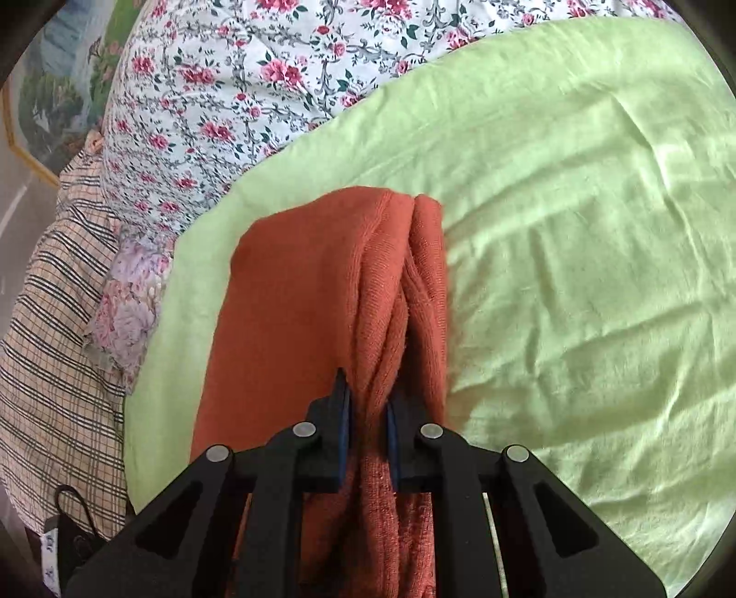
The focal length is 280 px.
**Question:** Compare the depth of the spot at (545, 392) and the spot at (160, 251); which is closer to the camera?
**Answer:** the spot at (545, 392)

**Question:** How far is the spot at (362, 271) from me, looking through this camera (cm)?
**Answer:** 11.4cm

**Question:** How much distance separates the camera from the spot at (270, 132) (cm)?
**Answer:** 31.9cm

